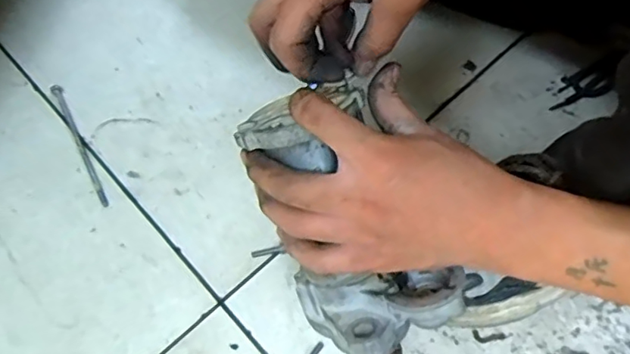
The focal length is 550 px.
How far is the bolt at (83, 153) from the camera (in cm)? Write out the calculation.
Edges: (54, 85), (107, 205)
Real size ≈ 11.5 cm
Size in pixels = √((107 − 54)² + (205 − 85)²) = 131 px
Depth = focal length × real size ÷ size in pixels = 550 × 11.5 ÷ 131 = 48.3 cm
